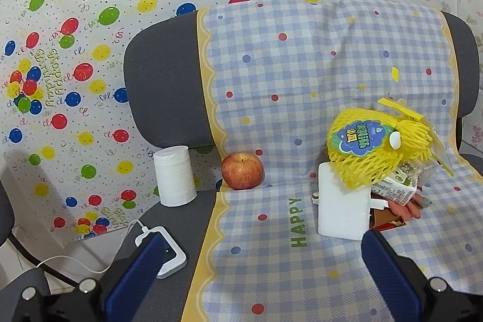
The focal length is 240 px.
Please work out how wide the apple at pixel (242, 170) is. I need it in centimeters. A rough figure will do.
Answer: 8
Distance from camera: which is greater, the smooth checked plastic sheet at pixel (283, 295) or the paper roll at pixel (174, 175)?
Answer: paper roll
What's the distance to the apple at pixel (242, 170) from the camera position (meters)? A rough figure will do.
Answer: 0.45
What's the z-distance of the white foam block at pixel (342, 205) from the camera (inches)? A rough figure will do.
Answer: 12
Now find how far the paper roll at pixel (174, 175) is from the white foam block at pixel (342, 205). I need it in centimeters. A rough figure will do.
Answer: 30
